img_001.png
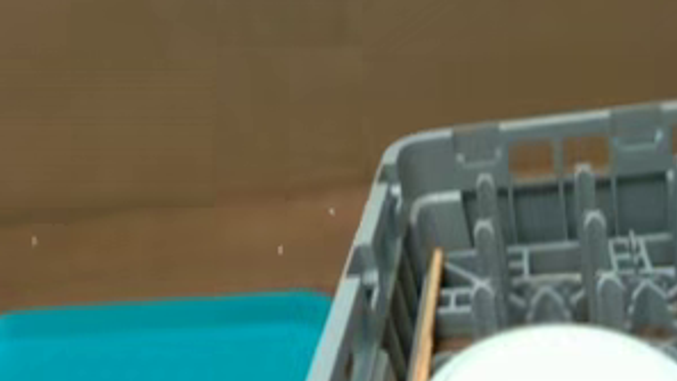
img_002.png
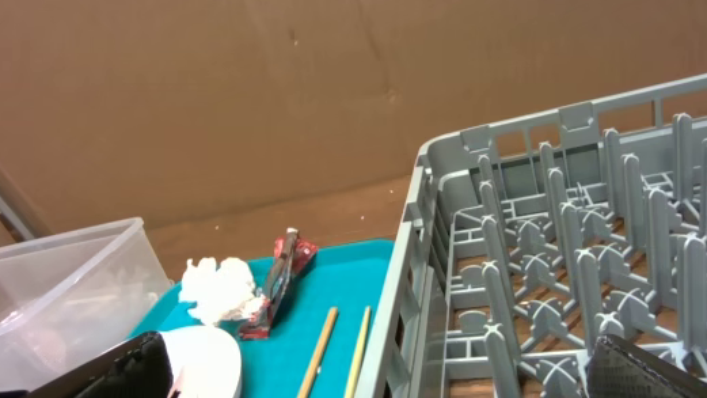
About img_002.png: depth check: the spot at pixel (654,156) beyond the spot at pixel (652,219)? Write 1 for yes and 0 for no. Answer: 1
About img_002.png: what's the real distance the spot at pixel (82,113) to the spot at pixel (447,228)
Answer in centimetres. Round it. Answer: 64
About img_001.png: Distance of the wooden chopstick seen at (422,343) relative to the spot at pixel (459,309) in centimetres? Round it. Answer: 4
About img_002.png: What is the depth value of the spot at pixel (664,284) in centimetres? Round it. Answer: 29
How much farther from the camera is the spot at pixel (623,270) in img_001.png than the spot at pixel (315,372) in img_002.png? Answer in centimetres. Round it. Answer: 8
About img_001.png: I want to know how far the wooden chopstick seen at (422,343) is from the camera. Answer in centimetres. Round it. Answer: 40
